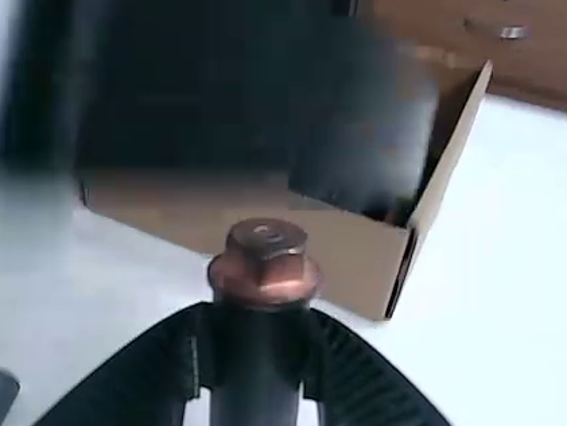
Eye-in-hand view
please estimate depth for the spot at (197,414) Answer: The camera is 21.3 cm from the spot at (197,414).
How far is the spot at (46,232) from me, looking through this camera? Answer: Around 28.0 cm.
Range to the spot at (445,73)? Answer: The camera is 33.9 cm from the spot at (445,73).
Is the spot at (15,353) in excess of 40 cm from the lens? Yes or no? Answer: no
